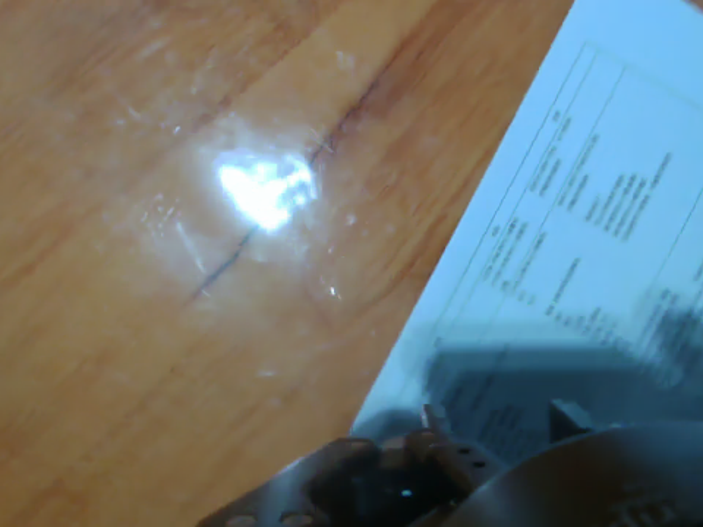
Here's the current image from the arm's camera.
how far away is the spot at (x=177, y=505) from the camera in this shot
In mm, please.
322 millimeters
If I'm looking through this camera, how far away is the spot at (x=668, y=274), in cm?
32.5 centimeters
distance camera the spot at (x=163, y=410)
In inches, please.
12.6 inches
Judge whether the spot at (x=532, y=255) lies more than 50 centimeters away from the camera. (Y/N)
N
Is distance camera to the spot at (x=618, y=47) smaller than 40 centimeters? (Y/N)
Y
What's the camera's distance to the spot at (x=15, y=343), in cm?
31.9 centimeters
